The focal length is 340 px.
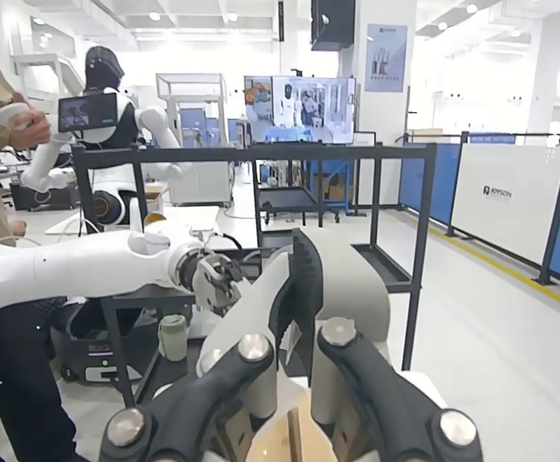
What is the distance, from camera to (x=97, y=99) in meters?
1.424

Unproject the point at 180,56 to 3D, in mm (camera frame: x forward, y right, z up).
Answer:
(6026, -1754, 2924)

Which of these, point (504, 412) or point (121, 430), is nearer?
point (121, 430)

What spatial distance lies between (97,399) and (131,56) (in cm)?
623.2

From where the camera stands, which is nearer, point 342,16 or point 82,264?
point 82,264

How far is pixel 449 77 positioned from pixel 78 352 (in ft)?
20.617

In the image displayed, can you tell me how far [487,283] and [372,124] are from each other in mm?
1892

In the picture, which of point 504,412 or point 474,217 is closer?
point 504,412

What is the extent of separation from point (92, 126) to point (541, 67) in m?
6.263

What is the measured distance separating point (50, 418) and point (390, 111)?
3.458 meters

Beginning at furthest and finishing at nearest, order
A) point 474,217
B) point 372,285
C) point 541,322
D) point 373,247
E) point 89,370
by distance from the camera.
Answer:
point 474,217, point 541,322, point 89,370, point 373,247, point 372,285

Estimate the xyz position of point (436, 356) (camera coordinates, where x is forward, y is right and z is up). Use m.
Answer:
(1.623, 0.770, -0.652)

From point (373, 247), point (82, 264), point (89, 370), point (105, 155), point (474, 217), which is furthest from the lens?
point (474, 217)

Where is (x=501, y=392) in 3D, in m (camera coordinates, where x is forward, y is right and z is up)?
(1.396, 0.971, -0.733)

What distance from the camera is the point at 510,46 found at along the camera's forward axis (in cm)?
533.1

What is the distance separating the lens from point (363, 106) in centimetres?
342.0

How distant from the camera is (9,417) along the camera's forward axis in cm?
98.6

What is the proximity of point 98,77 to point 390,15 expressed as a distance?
2913 mm

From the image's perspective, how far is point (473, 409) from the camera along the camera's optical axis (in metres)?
1.301

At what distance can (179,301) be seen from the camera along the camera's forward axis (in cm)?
81.9

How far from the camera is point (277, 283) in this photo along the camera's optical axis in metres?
0.109

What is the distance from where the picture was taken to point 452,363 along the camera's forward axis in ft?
5.159

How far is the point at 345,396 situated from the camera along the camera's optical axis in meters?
0.080
